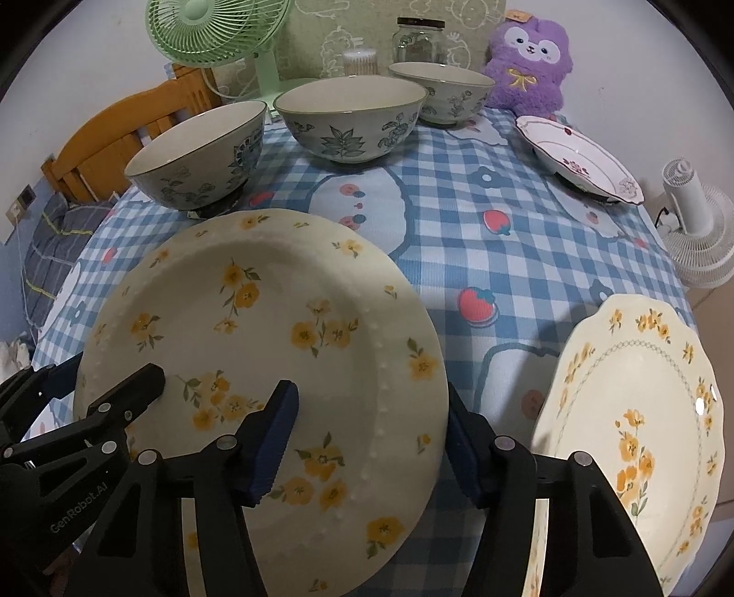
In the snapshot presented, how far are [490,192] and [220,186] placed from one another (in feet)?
0.69

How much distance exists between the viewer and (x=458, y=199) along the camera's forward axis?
198 mm

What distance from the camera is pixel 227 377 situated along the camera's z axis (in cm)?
13.1

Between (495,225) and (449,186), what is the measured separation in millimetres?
53

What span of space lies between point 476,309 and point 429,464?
0.308ft

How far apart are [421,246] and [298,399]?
11.7 cm

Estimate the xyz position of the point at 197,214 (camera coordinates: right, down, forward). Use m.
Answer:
(-0.146, -0.088, 0.204)

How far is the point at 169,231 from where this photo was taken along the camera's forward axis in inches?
7.94

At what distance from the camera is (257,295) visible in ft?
0.48

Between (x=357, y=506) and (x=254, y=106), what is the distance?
0.895 ft

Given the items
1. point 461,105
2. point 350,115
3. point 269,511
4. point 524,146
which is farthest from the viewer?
point 524,146

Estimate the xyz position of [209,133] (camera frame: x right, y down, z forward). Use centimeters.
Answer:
(-14.4, -16.9, 19.2)

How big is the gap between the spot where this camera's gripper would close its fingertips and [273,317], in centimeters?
6.2

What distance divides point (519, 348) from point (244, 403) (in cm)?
14.6

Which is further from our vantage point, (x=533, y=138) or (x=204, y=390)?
(x=533, y=138)

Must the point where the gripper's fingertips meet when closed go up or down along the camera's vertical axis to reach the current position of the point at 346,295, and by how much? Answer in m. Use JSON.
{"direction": "up", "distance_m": 0.045}

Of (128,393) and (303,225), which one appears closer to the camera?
(128,393)

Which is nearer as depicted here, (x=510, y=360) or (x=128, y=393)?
(x=128, y=393)

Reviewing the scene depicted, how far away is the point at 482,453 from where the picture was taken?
7.3 centimetres

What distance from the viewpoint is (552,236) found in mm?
177

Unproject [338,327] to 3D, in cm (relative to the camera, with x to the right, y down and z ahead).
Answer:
(-1.2, 0.5, 12.8)

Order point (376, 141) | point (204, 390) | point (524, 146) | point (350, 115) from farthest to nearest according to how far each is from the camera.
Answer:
1. point (524, 146)
2. point (376, 141)
3. point (350, 115)
4. point (204, 390)

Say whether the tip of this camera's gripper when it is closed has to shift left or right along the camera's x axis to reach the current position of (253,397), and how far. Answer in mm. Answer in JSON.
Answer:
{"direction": "left", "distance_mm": 55}

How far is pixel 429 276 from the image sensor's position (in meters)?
0.16

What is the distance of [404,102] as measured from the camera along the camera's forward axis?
0.19 metres

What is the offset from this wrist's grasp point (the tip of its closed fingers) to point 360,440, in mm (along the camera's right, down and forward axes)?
(-3, 10, -30)

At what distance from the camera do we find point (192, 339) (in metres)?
0.14
